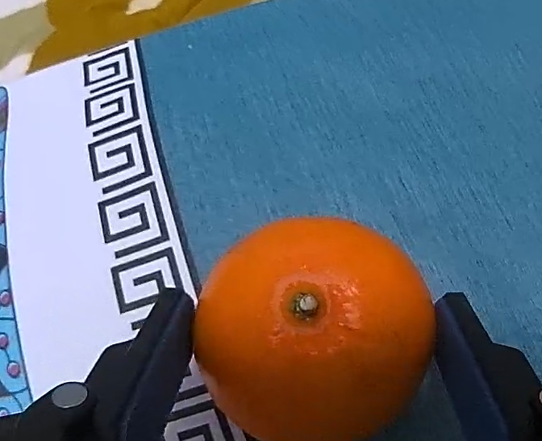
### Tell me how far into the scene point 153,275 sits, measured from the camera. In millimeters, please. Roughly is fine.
151

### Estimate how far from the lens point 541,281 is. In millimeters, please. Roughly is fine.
137

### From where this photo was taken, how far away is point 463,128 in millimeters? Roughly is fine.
163

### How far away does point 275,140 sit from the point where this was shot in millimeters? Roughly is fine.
168

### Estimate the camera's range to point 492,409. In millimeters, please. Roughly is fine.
72

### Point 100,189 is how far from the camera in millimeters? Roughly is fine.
166

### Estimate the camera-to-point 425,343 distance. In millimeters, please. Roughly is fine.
101

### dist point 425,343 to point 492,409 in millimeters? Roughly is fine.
30

